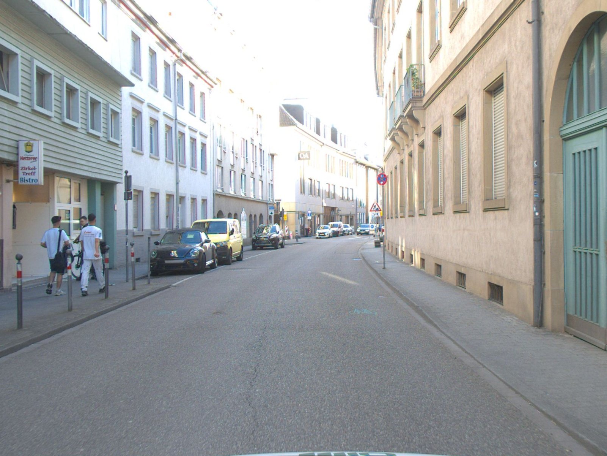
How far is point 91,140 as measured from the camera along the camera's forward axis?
19.4 m

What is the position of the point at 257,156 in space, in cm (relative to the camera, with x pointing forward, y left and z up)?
(5188, 385, 577)

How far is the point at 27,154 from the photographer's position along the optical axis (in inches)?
571

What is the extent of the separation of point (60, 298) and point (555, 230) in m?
9.87

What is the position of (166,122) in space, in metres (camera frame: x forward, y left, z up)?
(28.87, 6.42, 4.71)

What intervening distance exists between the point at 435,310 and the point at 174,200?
69.4 ft

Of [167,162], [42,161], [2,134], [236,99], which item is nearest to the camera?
[2,134]

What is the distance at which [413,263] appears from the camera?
22.2 metres

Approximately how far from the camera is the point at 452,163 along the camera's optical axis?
15051mm

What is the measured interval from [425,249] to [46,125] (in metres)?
11.5

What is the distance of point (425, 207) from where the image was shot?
20186 millimetres

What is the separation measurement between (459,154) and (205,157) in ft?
78.2

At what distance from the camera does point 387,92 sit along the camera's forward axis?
32728 mm

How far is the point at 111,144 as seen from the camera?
69.7ft

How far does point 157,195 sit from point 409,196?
11537mm

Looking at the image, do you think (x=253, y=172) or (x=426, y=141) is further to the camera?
(x=253, y=172)

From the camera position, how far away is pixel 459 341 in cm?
839

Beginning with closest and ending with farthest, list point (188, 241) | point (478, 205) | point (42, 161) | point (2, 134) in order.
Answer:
point (478, 205), point (2, 134), point (42, 161), point (188, 241)

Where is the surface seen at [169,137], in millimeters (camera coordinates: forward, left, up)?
(29879, 6515, 4197)

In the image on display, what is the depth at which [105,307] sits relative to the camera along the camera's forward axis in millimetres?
11608

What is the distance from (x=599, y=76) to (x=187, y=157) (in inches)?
1053

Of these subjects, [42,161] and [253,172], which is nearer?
[42,161]
